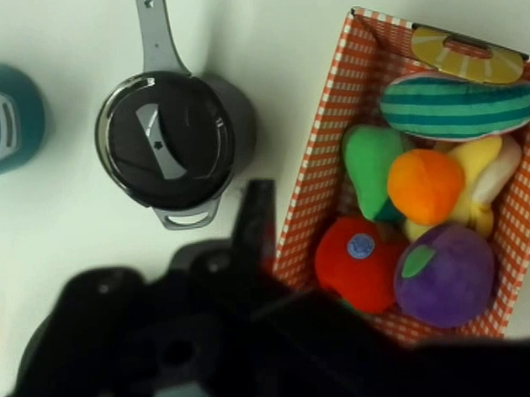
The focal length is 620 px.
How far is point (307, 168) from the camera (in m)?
0.472
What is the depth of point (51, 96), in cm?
60.9
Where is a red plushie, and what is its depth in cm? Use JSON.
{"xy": [356, 256], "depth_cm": 49.5}
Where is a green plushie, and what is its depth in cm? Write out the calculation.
Pixel: (374, 145)
Opposite edges: (369, 220), (379, 127)
Apparent size = sqrt((379 - 369)^2 + (220 - 127)^2) = 94 px
Real size ≈ 7.5 cm
Distance from the camera = focal length * real size / apparent size = 620 * 7.5 / 94 = 49.5 cm
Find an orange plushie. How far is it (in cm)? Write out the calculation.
Pixel: (427, 179)
Opposite edges: (390, 169), (455, 201)
Apparent size = sqrt((455 - 390)^2 + (201 - 169)^2) = 72 px
Real size ≈ 5.3 cm
Distance from the camera = focal length * real size / apparent size = 620 * 5.3 / 72 = 45.6 cm
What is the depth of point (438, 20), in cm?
54.1
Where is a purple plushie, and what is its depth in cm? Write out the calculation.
Pixel: (446, 267)
Opposite edges: (437, 326), (451, 222)
Apparent size = sqrt((451 - 437)^2 + (326 - 222)^2) = 105 px
Real size ≈ 7.7 cm
Distance from the camera = focal length * real size / apparent size = 620 * 7.7 / 105 = 45.5 cm
